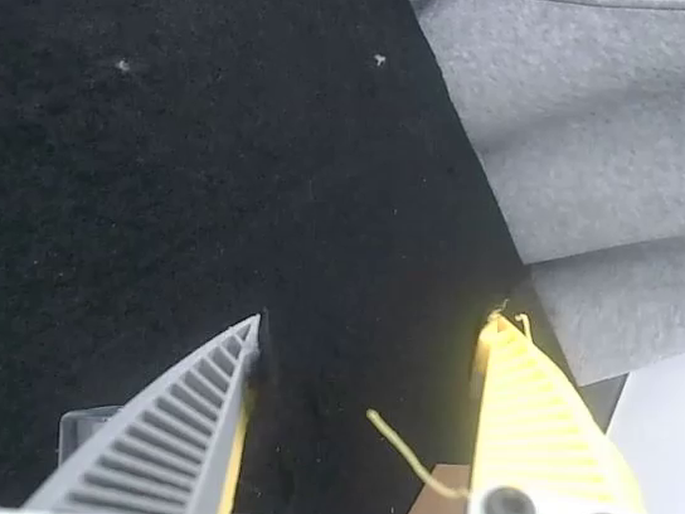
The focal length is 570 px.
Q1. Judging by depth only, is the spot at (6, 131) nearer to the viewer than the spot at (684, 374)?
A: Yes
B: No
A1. A

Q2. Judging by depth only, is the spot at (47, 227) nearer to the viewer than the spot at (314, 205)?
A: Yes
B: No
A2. A

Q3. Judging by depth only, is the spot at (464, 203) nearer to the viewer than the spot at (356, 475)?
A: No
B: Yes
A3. A

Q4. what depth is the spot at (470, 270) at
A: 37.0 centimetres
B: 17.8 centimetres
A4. A

